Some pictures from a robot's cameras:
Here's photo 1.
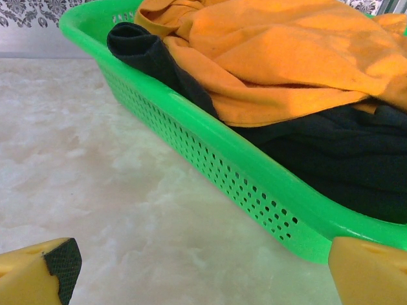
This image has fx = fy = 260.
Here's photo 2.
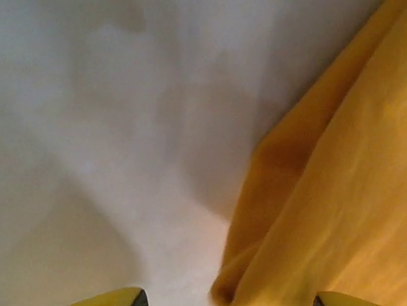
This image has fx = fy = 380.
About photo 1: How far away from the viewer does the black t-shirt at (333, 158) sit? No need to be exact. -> ~15 centimeters
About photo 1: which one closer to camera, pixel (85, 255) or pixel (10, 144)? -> Pixel (85, 255)
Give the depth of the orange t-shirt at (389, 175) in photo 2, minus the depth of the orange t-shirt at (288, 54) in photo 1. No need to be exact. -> -7 centimeters
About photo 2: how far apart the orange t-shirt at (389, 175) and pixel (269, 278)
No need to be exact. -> ~5 centimeters
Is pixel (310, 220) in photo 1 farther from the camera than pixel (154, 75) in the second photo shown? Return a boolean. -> True
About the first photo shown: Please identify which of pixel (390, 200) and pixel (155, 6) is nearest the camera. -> Pixel (390, 200)
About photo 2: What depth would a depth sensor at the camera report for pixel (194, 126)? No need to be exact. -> ~8 centimeters
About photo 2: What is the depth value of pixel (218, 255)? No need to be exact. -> ~11 centimeters
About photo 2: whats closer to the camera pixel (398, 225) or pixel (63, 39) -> Pixel (63, 39)
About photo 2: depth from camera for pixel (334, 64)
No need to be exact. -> ~9 centimeters
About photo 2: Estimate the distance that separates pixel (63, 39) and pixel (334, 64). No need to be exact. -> ~6 centimeters
